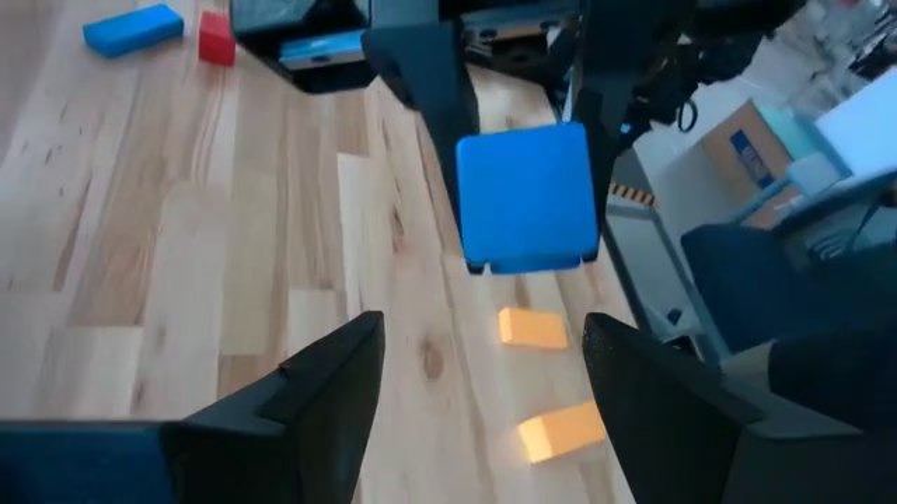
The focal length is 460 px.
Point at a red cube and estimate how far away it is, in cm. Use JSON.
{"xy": [215, 39], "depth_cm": 39.9}
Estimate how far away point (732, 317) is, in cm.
119.1
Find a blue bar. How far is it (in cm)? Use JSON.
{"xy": [133, 28], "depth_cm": 37.6}
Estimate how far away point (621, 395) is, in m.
0.09
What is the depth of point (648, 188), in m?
2.43
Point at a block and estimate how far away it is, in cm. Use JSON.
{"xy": [526, 196], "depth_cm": 10.5}
